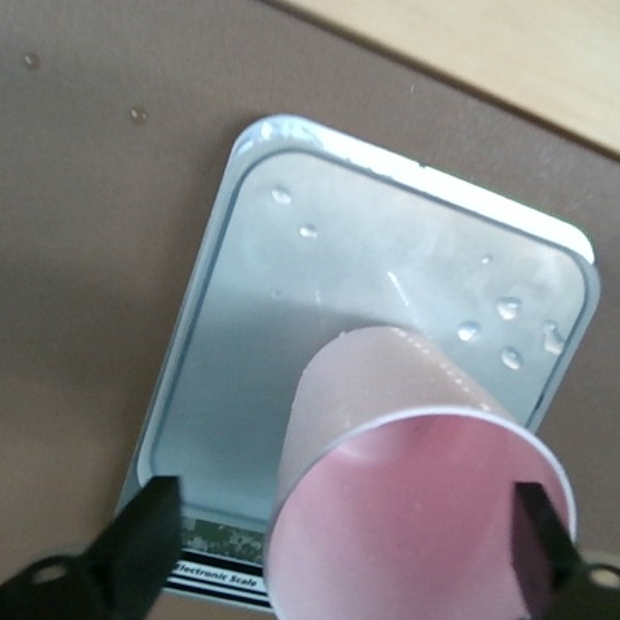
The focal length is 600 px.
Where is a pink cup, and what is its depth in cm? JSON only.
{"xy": [412, 534], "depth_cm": 19.3}
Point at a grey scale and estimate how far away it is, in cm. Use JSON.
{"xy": [334, 286], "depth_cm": 20.3}
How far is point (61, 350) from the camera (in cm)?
23.8
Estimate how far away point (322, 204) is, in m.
0.20
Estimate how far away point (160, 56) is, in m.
0.21
